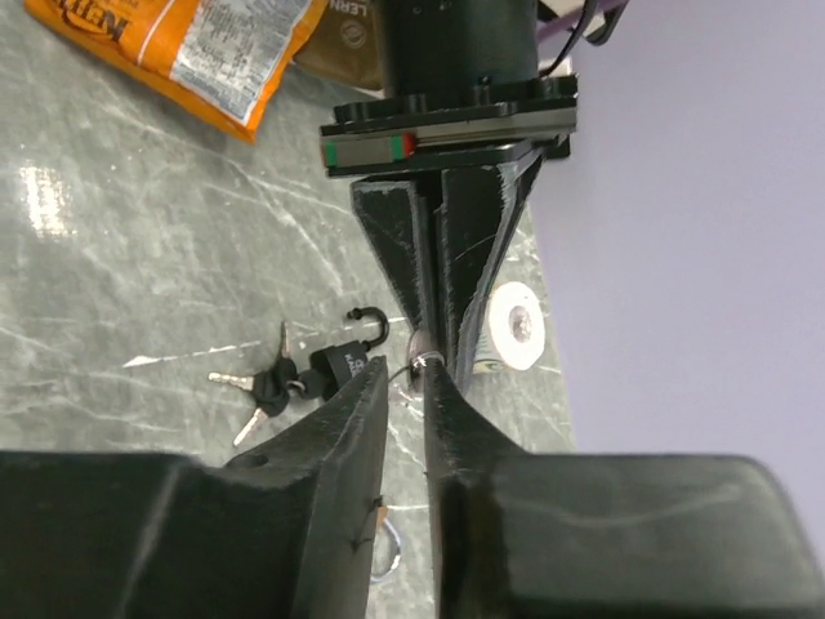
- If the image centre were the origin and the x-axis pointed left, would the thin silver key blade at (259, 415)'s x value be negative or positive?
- Positive
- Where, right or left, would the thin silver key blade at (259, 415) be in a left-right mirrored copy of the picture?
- Right
